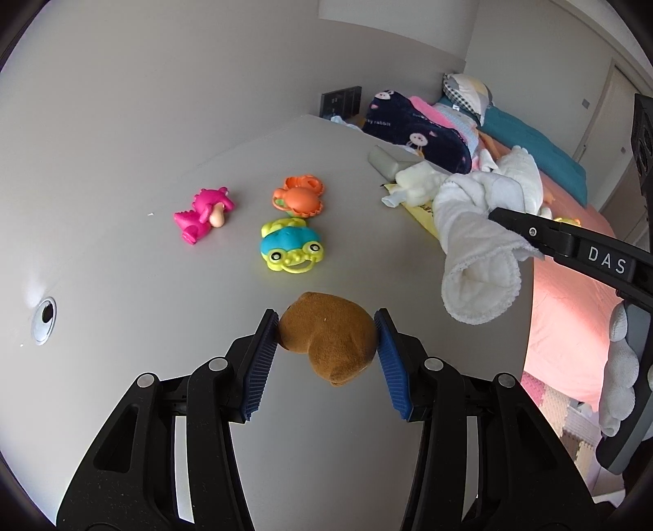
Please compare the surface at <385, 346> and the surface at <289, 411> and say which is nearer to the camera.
the surface at <385, 346>
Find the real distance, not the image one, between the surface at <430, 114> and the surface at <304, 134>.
approx. 40.9 cm
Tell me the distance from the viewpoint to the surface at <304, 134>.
approx. 40.2 cm
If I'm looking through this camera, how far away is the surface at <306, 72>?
approx. 38.3 cm
